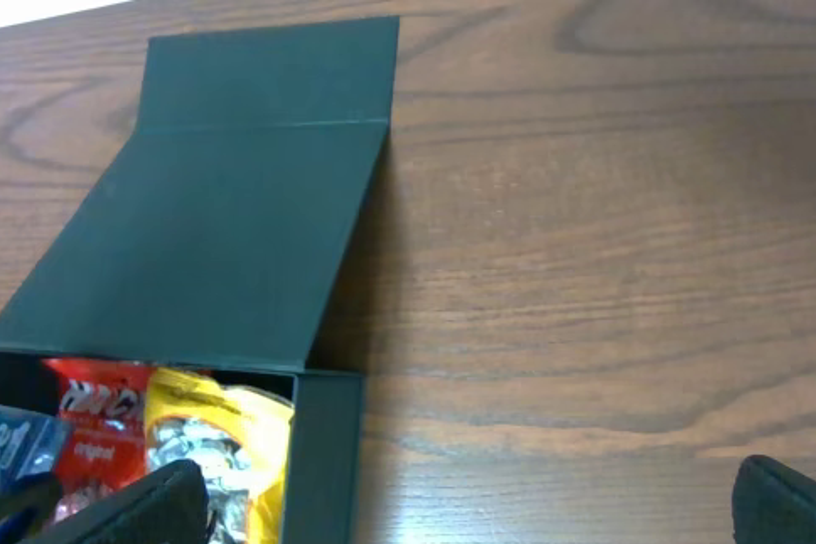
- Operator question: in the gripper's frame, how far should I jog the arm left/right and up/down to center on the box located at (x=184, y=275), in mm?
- left 159 millimeters and down 44 millimeters
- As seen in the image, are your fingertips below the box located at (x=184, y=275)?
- yes
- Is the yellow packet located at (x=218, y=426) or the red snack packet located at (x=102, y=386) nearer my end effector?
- the yellow packet
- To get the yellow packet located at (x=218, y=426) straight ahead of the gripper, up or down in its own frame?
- down
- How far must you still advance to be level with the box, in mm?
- around 214 millimeters
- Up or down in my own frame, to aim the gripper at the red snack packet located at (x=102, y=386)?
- down
